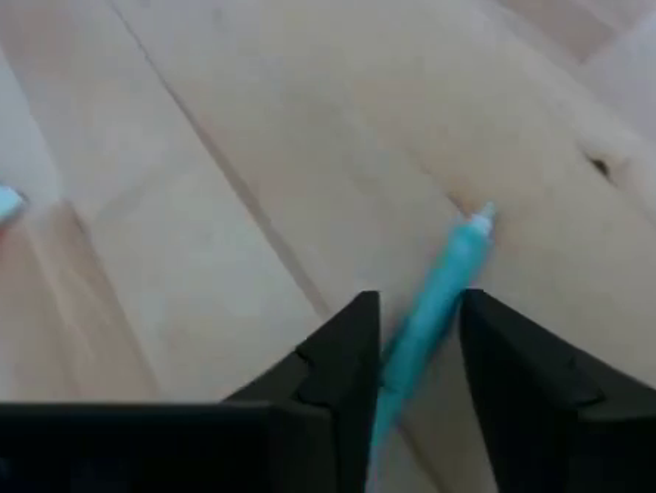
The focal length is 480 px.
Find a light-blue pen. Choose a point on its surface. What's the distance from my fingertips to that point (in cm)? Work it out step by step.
Where the fingertips would meet: at (425, 316), depth ≈ 11.0 cm
Light-blue pen: at (440, 287), depth ≈ 8.6 cm
Forward = object depth − fingertip depth = 8.6 − 11.0 = -2.4 cm
Right of the fingertips ≈ 0.0 cm
Down from the fingertips ≈ -0.9 cm
Distance = √(forward² + right² + down²) = √((-2.4)² + 0.0² + (-0.9)²) = 2.6 cm
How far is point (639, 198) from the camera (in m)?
0.086
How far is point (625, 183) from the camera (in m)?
0.087
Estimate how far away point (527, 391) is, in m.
0.070
